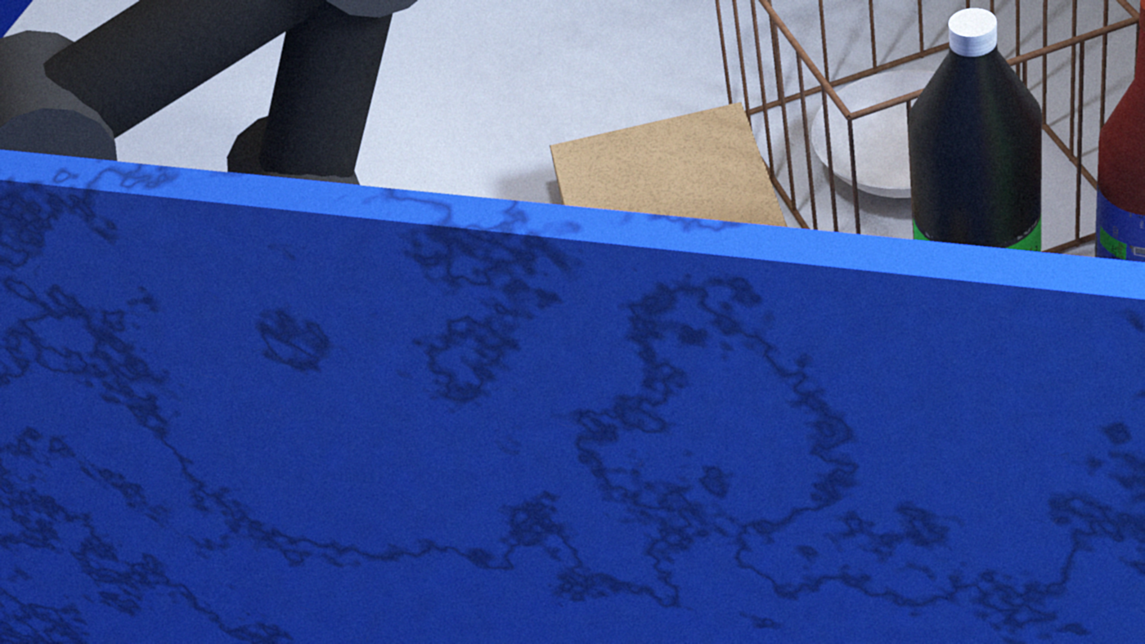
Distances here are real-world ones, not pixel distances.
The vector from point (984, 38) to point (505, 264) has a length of 0.54 metres.
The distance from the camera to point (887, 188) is 1.57 metres.
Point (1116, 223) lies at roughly 1.37 metres from the camera.
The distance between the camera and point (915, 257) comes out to 0.77 metres.
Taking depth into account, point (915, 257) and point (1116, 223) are 0.64 metres apart.
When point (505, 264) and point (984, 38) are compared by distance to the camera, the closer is point (505, 264).
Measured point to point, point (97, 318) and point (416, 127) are 0.86 metres apart.
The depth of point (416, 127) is 1.79 metres.
